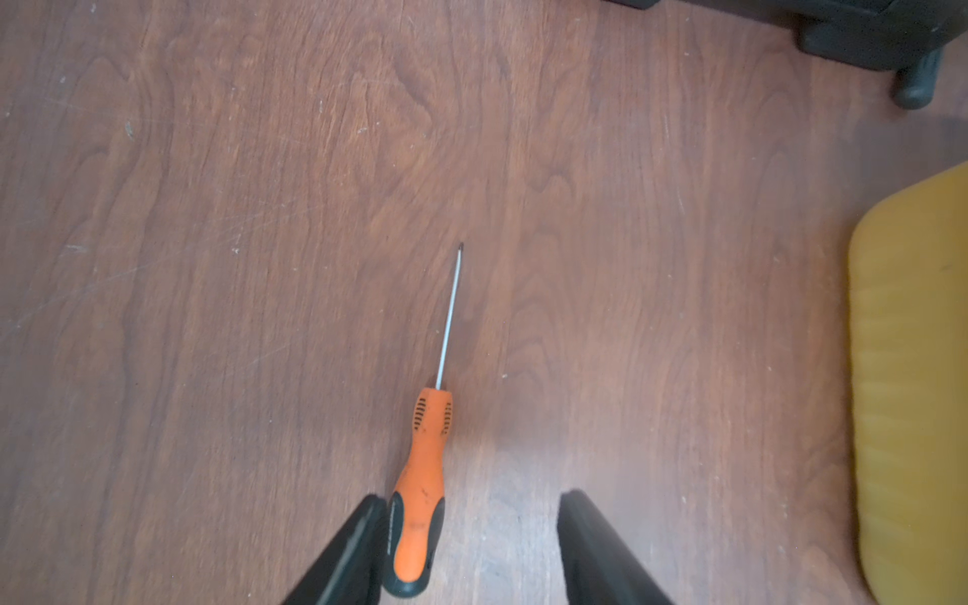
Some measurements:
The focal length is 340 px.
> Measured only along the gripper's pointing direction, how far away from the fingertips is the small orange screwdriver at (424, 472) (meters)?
0.044
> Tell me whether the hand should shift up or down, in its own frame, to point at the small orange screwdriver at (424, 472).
down
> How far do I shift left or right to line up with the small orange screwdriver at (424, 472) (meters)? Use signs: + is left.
+0.024
